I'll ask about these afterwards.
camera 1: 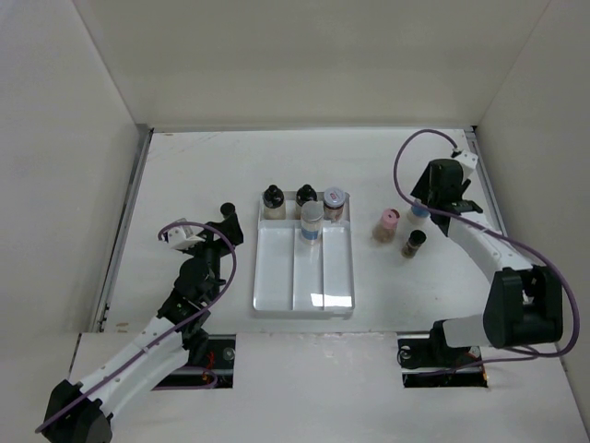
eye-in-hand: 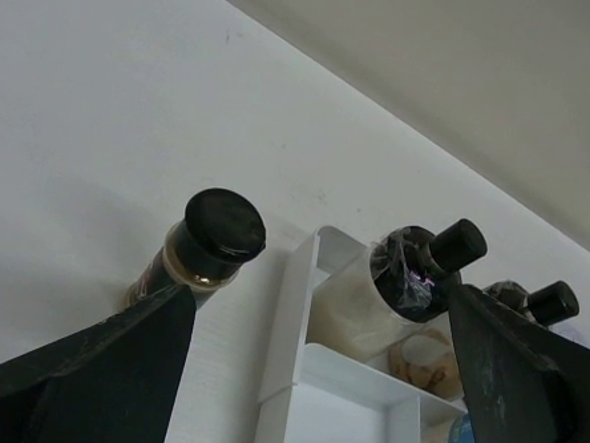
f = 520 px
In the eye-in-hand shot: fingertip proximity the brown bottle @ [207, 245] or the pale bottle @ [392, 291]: the brown bottle
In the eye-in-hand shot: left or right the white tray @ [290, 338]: left
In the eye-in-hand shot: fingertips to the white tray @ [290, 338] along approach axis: 7.6 cm
